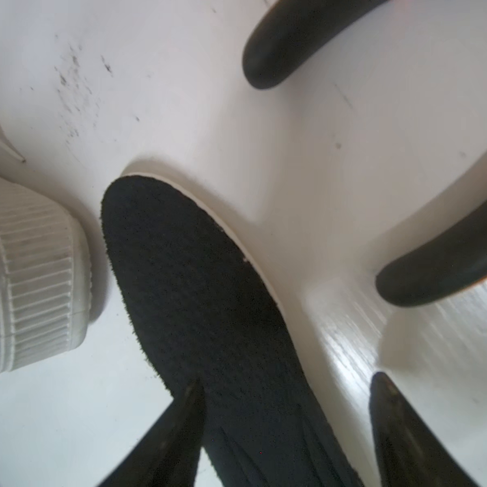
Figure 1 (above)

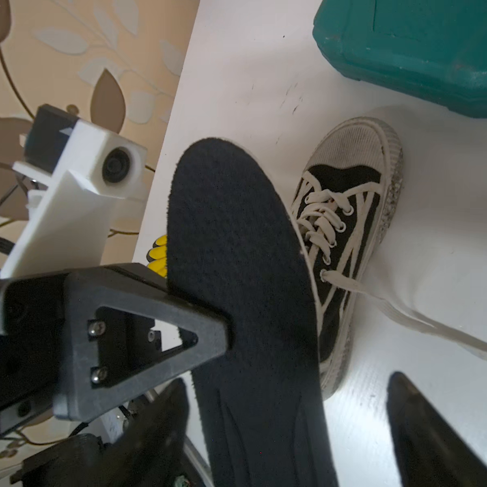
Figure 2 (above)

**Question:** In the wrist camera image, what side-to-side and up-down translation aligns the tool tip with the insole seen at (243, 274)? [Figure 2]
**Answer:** left 1.9 cm, up 1.4 cm

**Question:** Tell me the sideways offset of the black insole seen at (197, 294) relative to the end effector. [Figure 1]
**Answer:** left 3.6 cm

